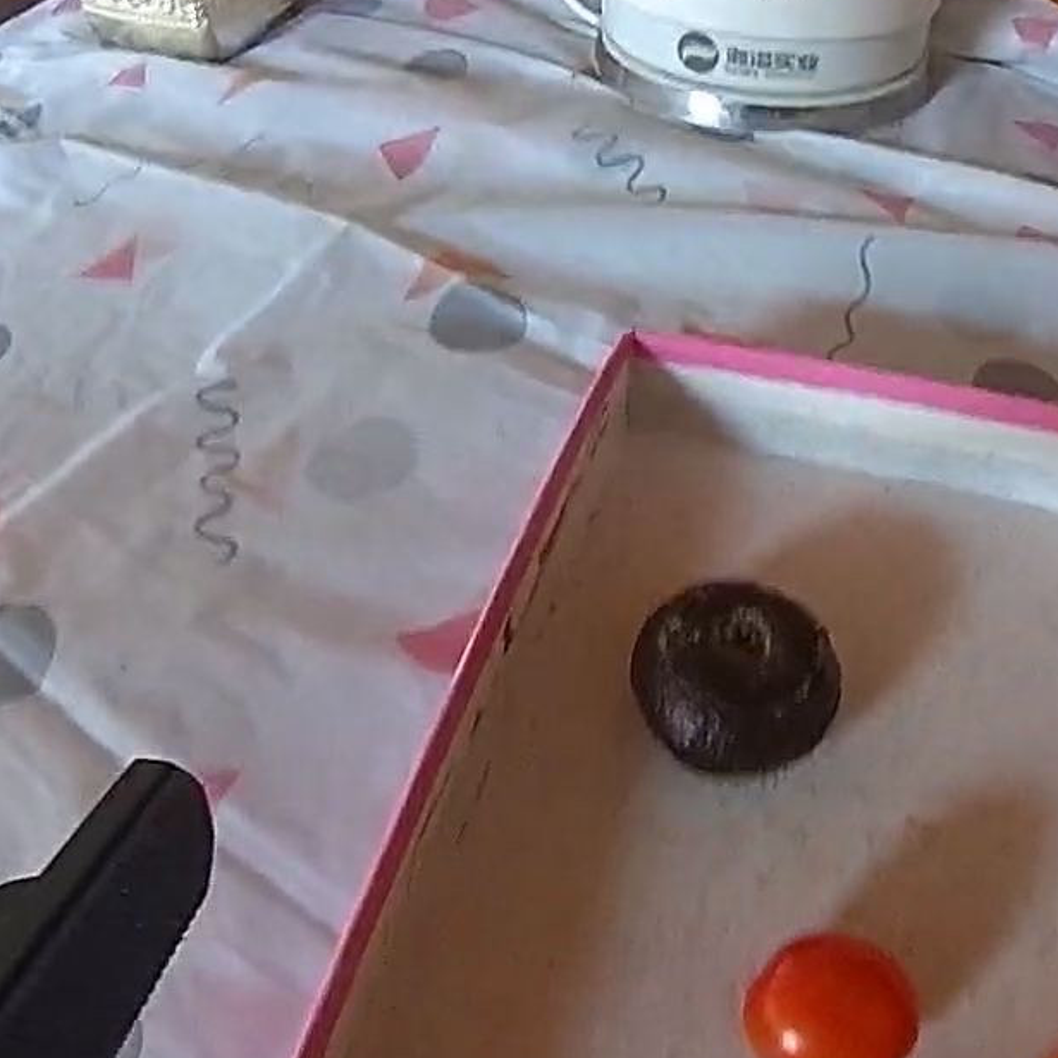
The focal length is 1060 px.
Prompt: Suppose you tipped the photo onto its side so its top edge faced right. Which of the dark wrinkled fruit located at x=728, y=668 or the red tomato located at x=833, y=1002 would sit nearer the left edge?
Response: the red tomato

Prompt: Nudging the dark wrinkled fruit located at x=728, y=668 so it sits further from the image's vertical centre line means moving it which way, right or left?
Response: right

Prompt: Turn the image a quarter turn anticlockwise: which of the red tomato located at x=833, y=1002 or the dark wrinkled fruit located at x=728, y=668 is then nearer the right-hand edge?
Response: the red tomato

